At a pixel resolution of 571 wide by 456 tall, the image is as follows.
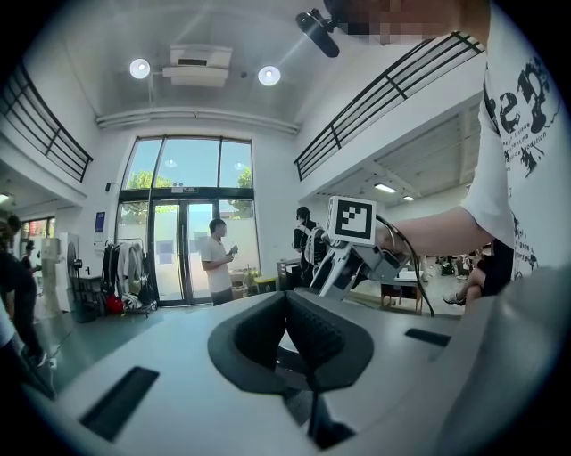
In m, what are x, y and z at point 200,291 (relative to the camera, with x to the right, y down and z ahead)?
(-2.150, 1.621, 2.901)

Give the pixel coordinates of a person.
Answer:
[218,261]

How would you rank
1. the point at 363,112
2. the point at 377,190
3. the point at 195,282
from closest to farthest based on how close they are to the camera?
the point at 363,112 → the point at 195,282 → the point at 377,190

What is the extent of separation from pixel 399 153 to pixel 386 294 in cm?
291.3

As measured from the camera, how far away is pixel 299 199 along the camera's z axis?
13.469ft

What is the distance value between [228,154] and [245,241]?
9.199ft

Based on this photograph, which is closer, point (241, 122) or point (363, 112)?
point (363, 112)

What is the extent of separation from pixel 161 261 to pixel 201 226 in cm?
137.1

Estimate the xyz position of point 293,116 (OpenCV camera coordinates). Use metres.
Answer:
(0.307, -3.934, 3.924)

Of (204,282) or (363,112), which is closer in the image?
(363,112)

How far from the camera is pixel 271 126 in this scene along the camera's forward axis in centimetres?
386.1

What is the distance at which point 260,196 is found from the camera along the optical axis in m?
3.741

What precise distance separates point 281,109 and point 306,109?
32.81 inches

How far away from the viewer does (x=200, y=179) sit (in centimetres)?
332.6

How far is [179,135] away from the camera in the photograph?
123.66 inches

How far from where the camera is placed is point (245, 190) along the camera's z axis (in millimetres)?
3778

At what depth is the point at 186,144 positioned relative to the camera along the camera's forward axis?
3.250 metres

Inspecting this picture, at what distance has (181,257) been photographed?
284.8 cm
